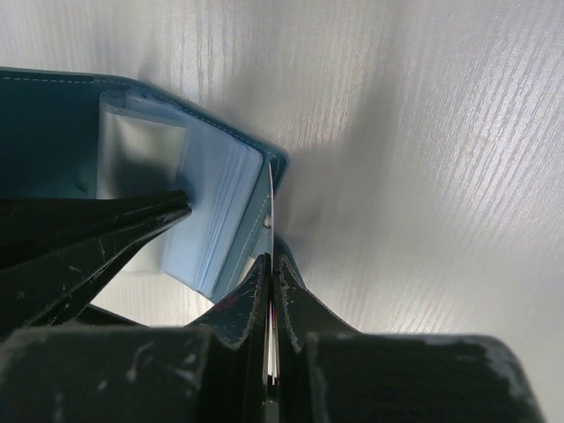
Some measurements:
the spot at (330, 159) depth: 15 centimetres.
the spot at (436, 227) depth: 15 centimetres.
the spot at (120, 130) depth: 15 centimetres.
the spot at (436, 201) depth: 14 centimetres.
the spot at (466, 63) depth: 12 centimetres.
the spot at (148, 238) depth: 16 centimetres.
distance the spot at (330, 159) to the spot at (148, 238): 9 centimetres.
